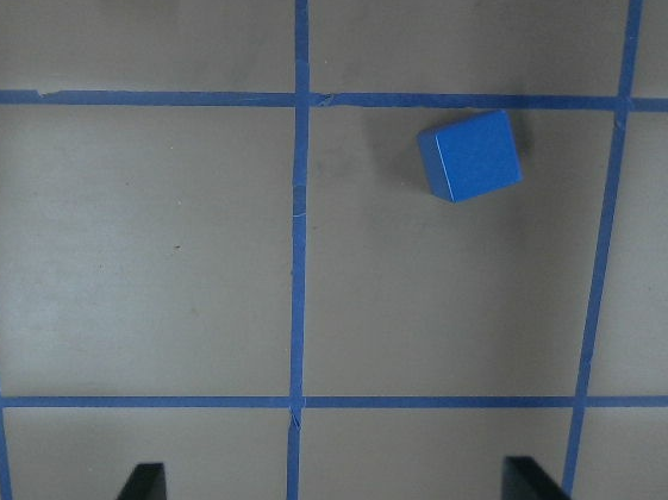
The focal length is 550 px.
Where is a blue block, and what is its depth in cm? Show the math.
Location: (470, 160)
Endpoints: (425, 170), (513, 145)
Size in the image = √((513 - 425)² + (170 - 145)²) = 91 px
Real size ≈ 6.2 cm
Distance from the camera = focal length · real size / size in the image = 550 · 6.2 / 91 = 37.5 cm
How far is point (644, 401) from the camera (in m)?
0.465
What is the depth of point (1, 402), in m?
0.453
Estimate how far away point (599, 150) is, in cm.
41.6
